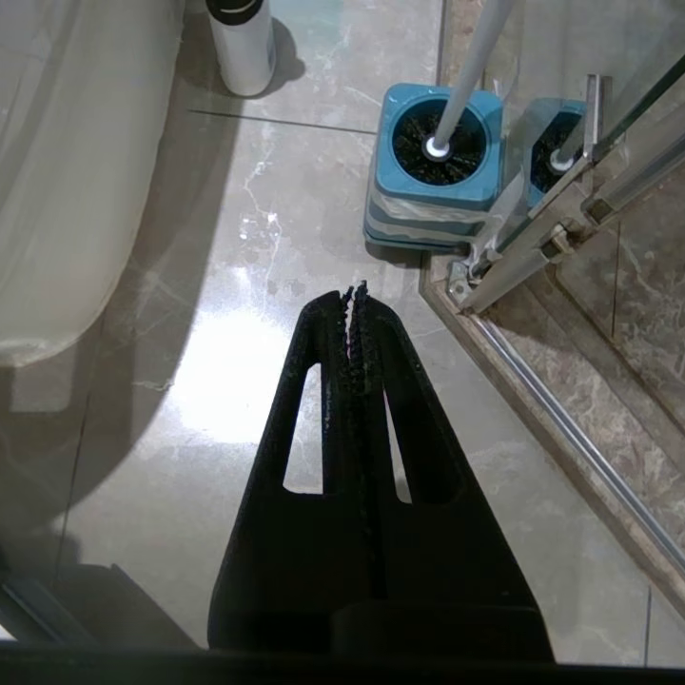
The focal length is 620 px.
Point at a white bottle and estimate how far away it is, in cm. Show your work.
Pixel: (233, 39)
Opposite edges: (216, 50), (273, 40)
Size in the image = sqrt((273 - 216)**2 + (50 - 40)**2) = 58 px
True size ~ 5.8 cm
Depth = focal length * true size / size in the image = 620 * 5.8 / 58 = 62.0 cm
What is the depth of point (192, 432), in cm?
64.6
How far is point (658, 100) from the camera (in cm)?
27.3
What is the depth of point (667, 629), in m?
0.61
